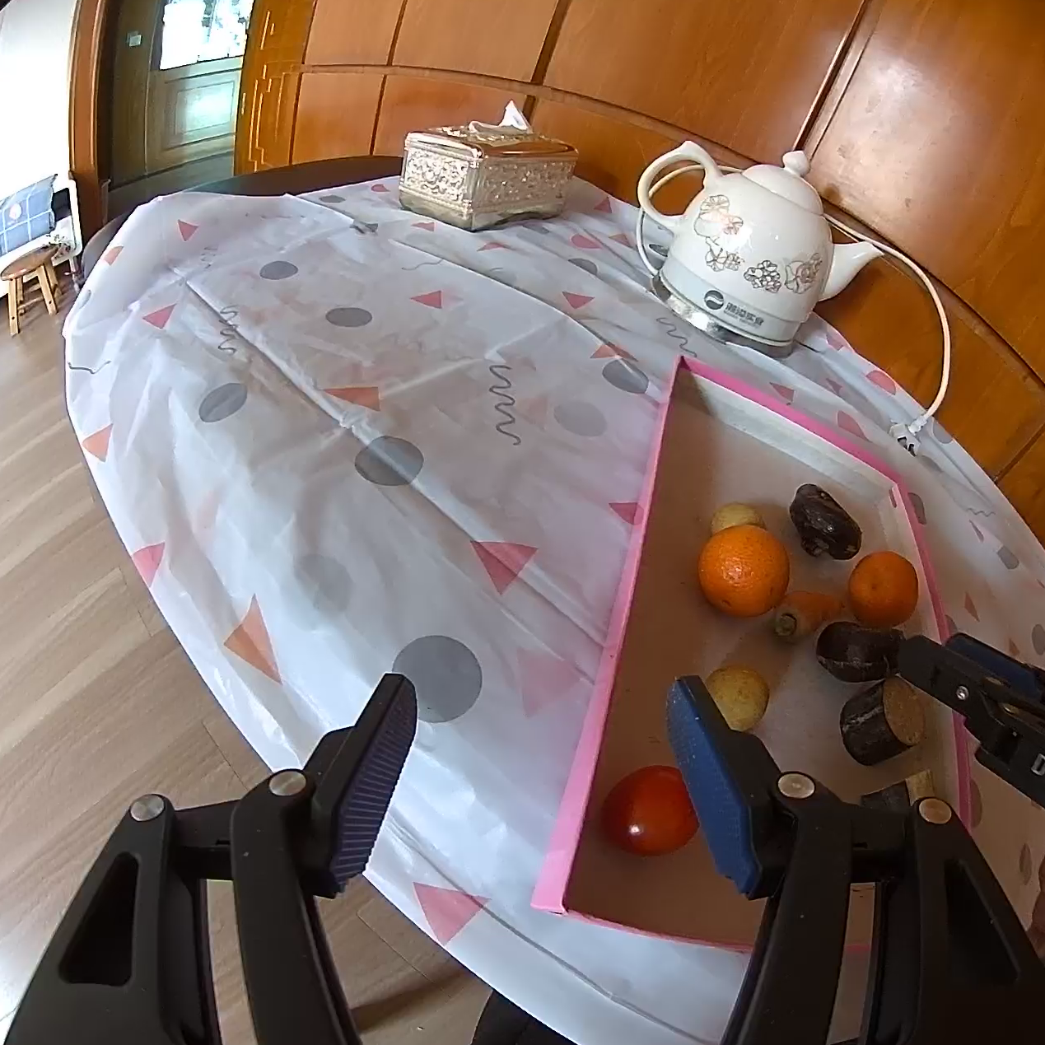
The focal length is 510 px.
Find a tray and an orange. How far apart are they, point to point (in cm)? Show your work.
Tray: pixel (729, 442), depth ≈ 28.9 cm
Orange: pixel (742, 561), depth ≈ 18.5 cm
Difference across the image ≈ 7.9 cm
Depth difference = 28.9 - 18.5 = 10.4 cm
Straight-line distance = √(difference across the image² + depth difference²) = √(7.9² + 10.4²) = 13.1 cm
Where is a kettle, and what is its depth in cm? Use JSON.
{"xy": [751, 256], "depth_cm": 34.0}
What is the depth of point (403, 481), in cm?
20.8
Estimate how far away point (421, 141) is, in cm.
37.8
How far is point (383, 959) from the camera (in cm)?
44.8
